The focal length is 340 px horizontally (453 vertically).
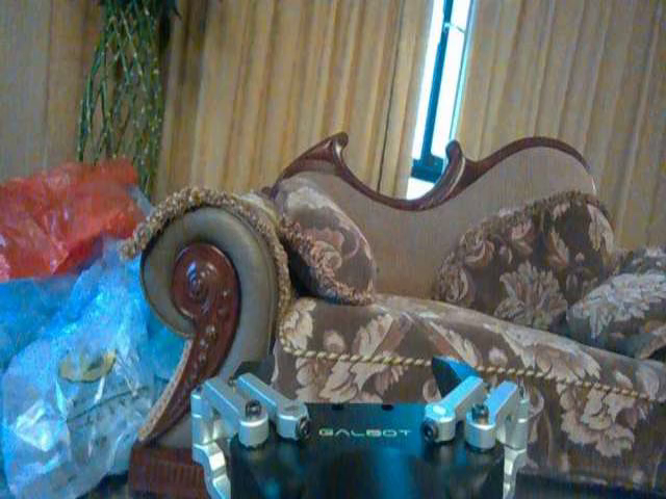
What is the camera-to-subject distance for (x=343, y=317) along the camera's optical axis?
79.1 cm

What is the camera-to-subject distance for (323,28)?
6.780ft

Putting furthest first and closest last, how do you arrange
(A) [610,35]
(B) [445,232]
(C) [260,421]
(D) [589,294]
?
(A) [610,35], (B) [445,232], (D) [589,294], (C) [260,421]

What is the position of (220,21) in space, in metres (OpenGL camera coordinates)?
(-0.720, 1.069, -2.033)

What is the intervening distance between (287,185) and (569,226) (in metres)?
1.220

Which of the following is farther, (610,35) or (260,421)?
(610,35)

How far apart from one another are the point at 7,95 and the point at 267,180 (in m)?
1.348

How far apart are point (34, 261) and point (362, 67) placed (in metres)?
1.786

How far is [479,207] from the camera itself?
1642 millimetres

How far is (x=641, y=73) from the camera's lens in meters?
2.268

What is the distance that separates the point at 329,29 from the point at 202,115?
2.858ft

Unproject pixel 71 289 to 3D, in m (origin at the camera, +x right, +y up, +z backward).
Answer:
(-0.759, -0.076, -0.943)

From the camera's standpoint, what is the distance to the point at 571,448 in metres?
0.755

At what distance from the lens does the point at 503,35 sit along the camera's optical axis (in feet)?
7.113

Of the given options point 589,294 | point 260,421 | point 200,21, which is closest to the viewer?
point 260,421

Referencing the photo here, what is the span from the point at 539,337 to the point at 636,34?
7.754ft

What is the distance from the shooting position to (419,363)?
74.5 cm

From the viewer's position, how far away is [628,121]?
7.552 feet

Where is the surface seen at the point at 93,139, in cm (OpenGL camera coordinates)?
(-109.9, 38.5, -148.8)

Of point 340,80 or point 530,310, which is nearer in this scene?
point 530,310

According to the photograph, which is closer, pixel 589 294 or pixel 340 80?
pixel 589 294

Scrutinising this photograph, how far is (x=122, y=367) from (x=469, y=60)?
7.384 feet

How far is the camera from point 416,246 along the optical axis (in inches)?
62.08
